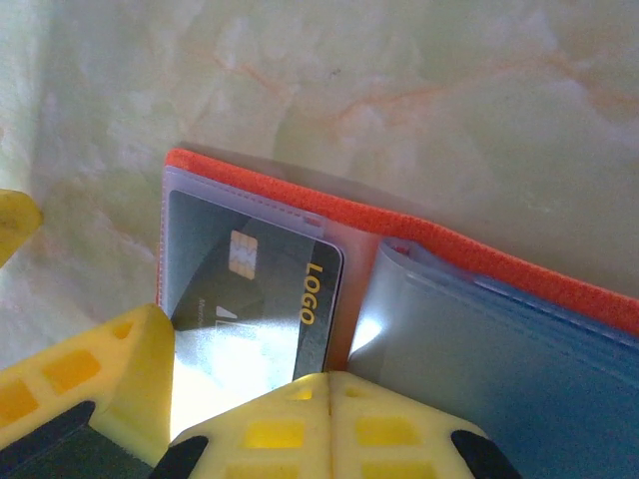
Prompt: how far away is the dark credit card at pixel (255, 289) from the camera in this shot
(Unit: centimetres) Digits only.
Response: 10

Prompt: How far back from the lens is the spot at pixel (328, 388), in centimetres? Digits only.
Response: 8

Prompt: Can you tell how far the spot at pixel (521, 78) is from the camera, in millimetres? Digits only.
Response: 65

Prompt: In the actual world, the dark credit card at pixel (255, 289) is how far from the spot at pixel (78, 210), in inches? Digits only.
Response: 4

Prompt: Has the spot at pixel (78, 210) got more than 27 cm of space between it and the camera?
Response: nope

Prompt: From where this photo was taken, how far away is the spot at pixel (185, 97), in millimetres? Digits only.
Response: 106

